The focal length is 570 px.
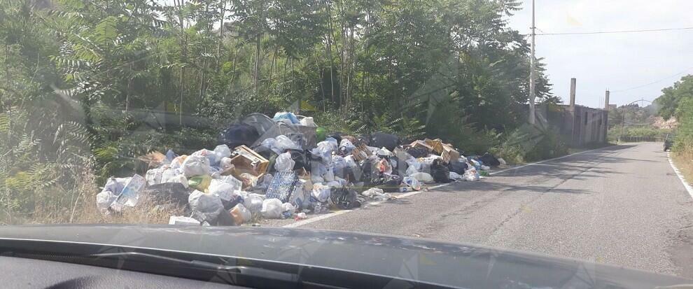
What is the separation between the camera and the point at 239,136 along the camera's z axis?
12.6 meters

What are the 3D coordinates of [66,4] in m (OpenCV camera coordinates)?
(-5.02, -2.51, 10.21)

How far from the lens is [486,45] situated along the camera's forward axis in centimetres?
3225

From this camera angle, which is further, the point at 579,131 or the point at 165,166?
the point at 579,131

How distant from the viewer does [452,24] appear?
2852 cm

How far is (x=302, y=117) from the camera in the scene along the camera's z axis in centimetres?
1627

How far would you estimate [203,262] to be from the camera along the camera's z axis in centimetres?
259

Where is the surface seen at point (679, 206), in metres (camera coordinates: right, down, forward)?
(6.46, 1.20, 11.07)

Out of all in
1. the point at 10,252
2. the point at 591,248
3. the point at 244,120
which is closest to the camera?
the point at 10,252

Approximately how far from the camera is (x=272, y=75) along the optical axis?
21875 millimetres

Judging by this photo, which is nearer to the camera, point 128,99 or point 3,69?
point 3,69

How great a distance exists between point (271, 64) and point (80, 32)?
11.5 metres

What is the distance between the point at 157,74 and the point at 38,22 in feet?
7.45

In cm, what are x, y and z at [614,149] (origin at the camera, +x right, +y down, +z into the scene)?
(2467, 45, 5238)

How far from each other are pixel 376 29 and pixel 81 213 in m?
15.6

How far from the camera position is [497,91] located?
28891 millimetres

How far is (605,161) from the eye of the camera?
2841 cm

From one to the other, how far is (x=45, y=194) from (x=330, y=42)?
15.3 metres

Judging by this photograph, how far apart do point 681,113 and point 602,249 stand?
44.8 meters

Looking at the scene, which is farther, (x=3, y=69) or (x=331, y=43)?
(x=331, y=43)

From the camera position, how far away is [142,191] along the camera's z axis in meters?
8.41

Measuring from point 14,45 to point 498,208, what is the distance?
8.70m

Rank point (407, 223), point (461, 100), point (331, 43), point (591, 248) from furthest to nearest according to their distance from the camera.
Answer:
point (461, 100) > point (331, 43) > point (407, 223) > point (591, 248)
